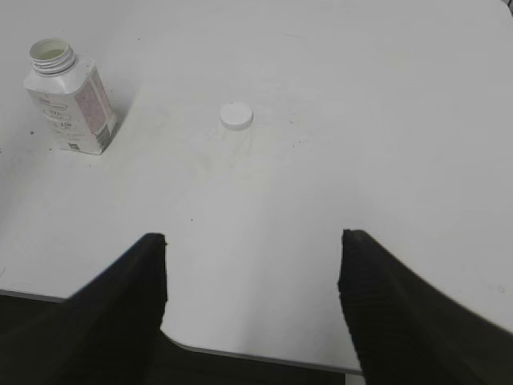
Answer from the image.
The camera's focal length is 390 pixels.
Input: Length of the small white squarish plastic bottle? Reply in plain English.
Output: That's around 12.6 cm.
Input: Tell me the width of the small white squarish plastic bottle in the real world. Reply in plain English.
Output: Around 6.5 cm, I'd say.
Input: How far from the camera would you say the small white squarish plastic bottle is? Reply in plain English.
Output: It's 36.9 cm away.
